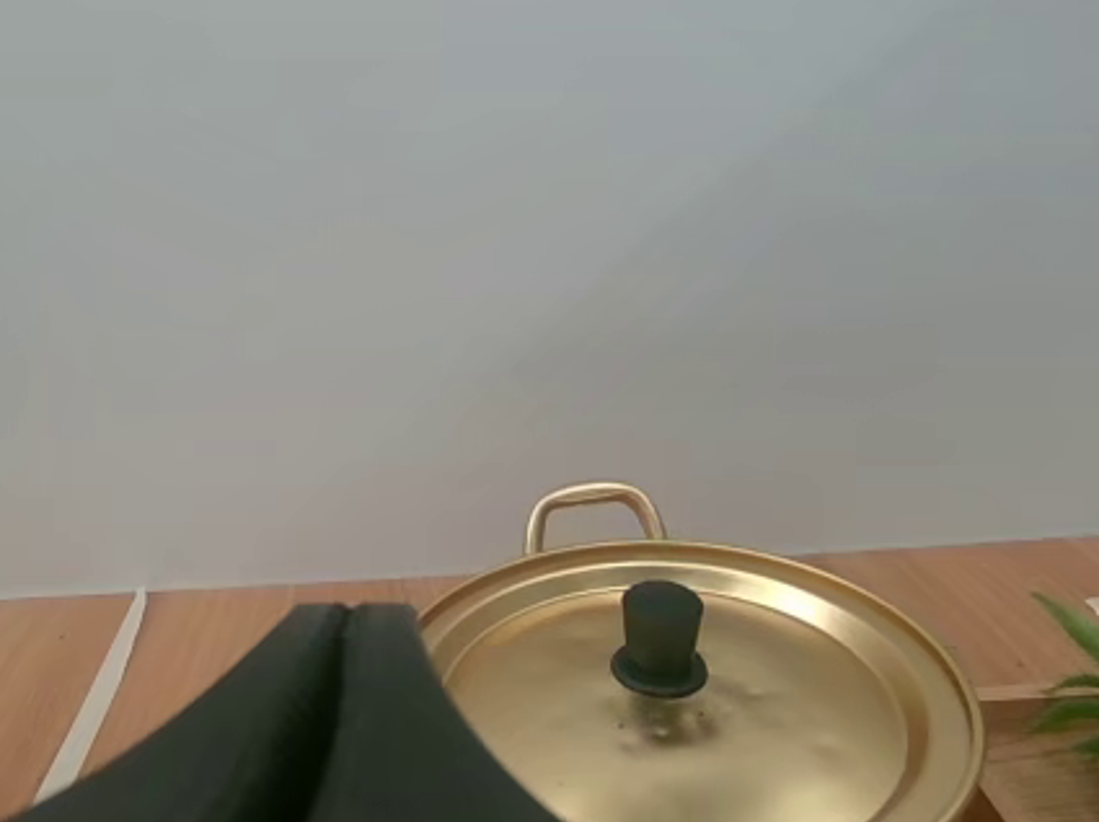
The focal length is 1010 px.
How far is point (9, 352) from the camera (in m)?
0.472
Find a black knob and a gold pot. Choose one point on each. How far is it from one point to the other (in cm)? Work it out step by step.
Black knob: at (658, 663), depth ≈ 28.8 cm
Gold pot: at (784, 761), depth ≈ 26.3 cm
Difference in the image plane ≈ 3.5 cm
Depth difference = 28.8 - 26.3 = 2.5 cm
Total distance = √(difference in the image plane² + depth difference²) = √(3.5² + 2.5²) = 4.3 cm
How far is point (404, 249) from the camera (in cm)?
46.0
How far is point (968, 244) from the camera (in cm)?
46.8
